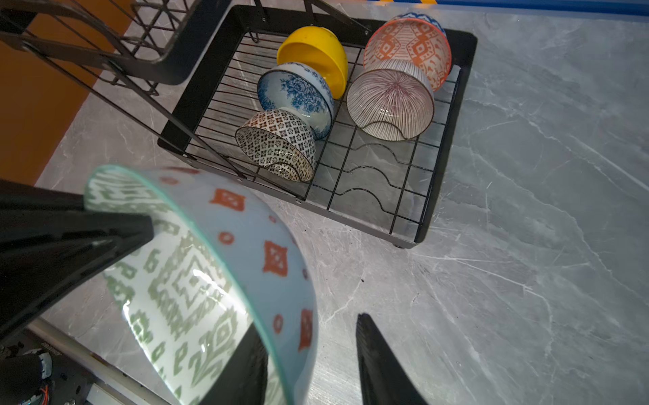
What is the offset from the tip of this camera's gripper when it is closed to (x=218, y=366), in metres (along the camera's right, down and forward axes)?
(-0.052, 0.035, 0.027)

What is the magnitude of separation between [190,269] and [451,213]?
31.9 centimetres

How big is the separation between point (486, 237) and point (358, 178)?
0.607 ft

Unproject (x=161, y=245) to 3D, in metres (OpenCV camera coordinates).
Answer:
(-0.087, 0.026, 0.128)

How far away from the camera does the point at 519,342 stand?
266 mm

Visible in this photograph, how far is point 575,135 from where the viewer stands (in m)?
0.314

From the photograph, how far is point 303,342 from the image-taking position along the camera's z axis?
0.069 m

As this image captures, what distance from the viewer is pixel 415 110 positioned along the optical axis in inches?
12.54

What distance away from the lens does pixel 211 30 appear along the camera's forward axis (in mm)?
150

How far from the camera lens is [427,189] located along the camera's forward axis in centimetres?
32.8

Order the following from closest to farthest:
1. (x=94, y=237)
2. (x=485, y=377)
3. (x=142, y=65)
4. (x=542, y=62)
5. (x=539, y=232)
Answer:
1. (x=94, y=237)
2. (x=142, y=65)
3. (x=485, y=377)
4. (x=539, y=232)
5. (x=542, y=62)

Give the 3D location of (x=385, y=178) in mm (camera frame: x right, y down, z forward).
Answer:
(104, -25, 345)

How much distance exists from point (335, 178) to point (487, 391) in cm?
30.6

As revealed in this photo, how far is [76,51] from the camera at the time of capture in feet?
0.511

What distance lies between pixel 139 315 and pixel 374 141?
1.104 ft

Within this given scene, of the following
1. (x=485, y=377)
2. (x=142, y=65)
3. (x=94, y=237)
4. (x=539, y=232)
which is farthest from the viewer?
(x=539, y=232)

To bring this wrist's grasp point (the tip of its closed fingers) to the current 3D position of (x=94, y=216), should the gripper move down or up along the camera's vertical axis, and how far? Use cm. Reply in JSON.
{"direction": "up", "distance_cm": 4.3}

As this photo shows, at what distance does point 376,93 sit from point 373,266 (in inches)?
9.27

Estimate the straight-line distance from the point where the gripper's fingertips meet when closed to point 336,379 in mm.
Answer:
259

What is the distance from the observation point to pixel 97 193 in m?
0.091

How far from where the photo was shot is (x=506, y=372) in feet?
0.856

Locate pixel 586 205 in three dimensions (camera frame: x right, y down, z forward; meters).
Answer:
(0.344, 0.012, 0.290)

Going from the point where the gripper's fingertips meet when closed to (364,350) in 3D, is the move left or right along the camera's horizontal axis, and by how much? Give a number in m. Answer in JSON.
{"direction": "right", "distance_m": 0.017}

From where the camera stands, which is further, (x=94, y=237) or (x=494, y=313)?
(x=494, y=313)

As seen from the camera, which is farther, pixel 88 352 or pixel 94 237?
pixel 88 352

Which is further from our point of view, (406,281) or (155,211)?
(406,281)

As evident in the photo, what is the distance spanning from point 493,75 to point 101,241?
495mm
